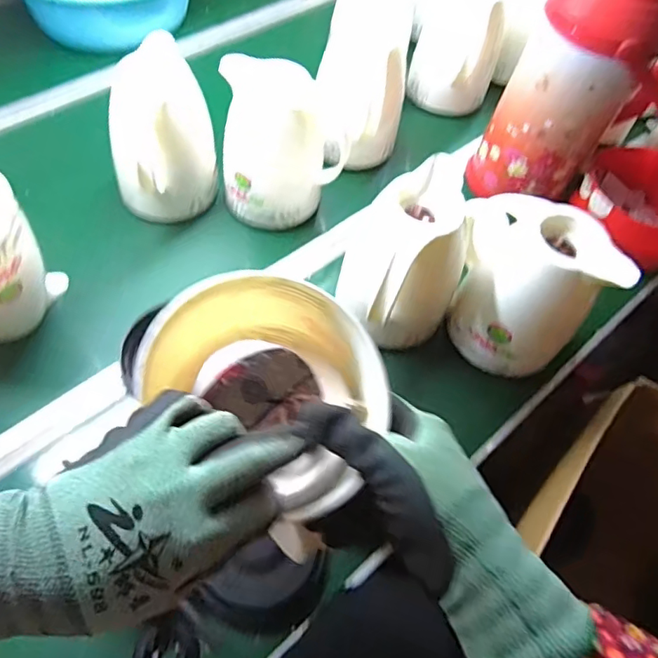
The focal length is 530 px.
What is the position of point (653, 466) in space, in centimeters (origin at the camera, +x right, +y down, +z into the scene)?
(56.0, 23.6, 96.5)

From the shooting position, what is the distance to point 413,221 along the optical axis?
0.575 meters

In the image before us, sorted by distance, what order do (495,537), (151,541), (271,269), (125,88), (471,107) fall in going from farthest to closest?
(471,107) > (271,269) > (125,88) > (495,537) > (151,541)

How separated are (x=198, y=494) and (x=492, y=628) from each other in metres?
0.152

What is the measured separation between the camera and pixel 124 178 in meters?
0.694

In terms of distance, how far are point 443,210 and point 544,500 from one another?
384 millimetres

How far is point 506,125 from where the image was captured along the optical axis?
2.533ft

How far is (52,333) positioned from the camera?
0.657 meters

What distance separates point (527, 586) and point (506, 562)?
0.013 m

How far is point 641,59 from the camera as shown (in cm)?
65.3

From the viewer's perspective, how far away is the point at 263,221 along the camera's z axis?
0.748 meters

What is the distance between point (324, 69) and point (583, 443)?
65.1cm

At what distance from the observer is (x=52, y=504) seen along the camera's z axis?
0.789 feet

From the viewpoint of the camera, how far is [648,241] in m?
0.795

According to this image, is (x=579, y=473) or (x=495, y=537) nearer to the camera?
(x=495, y=537)

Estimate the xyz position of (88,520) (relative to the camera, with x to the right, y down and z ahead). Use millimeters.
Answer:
(-107, 85, 233)

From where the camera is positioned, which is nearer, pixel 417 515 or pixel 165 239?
pixel 417 515

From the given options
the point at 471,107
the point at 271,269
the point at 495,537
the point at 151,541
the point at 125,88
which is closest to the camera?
the point at 151,541

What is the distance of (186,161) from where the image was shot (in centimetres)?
69.5

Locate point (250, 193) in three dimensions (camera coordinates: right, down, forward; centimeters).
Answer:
(-10.8, -18.5, 71.7)

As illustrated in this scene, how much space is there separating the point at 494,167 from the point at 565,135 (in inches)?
4.41

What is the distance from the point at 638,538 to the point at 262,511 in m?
0.960

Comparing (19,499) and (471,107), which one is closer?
(19,499)
